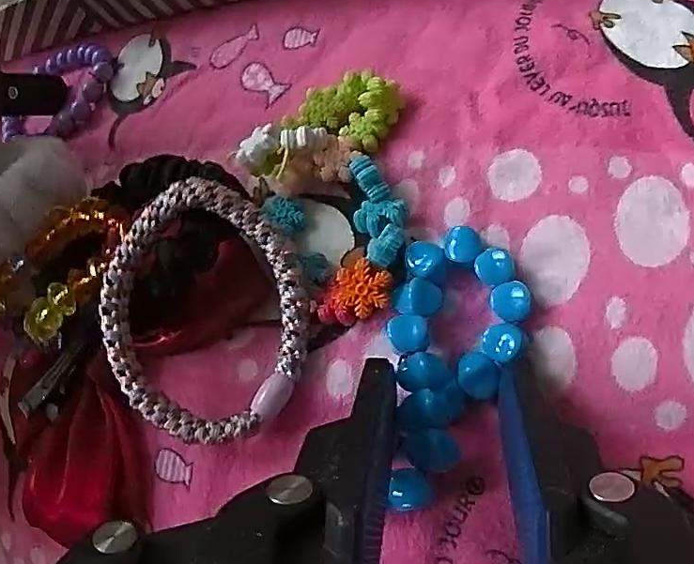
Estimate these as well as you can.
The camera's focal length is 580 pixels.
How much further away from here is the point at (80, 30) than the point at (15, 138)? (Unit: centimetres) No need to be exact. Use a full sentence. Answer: Relative to the camera, the point at (80, 30) is deeper than the point at (15, 138) by 6 cm.
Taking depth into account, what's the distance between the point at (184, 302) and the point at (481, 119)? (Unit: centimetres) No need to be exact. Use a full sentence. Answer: The point at (481, 119) lies at a distance from the point at (184, 302) of about 9 cm.
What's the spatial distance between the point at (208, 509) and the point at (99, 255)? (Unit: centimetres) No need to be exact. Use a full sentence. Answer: The straight-line distance between the point at (208, 509) and the point at (99, 255) is 7 cm.
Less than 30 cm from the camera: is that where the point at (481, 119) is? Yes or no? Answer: Yes.
